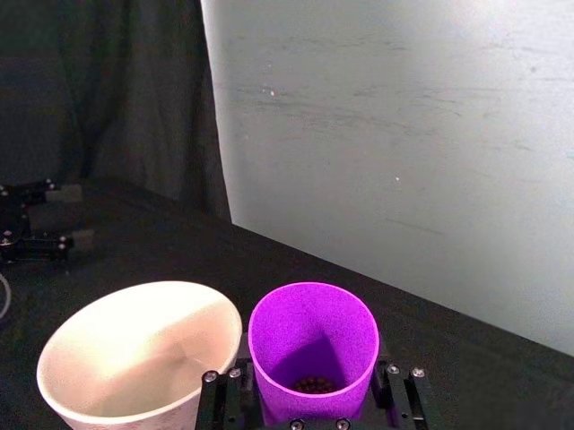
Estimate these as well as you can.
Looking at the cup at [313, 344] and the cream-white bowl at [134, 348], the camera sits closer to the cup.
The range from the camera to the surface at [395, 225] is 738 mm.
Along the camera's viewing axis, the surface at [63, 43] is 729 mm out.
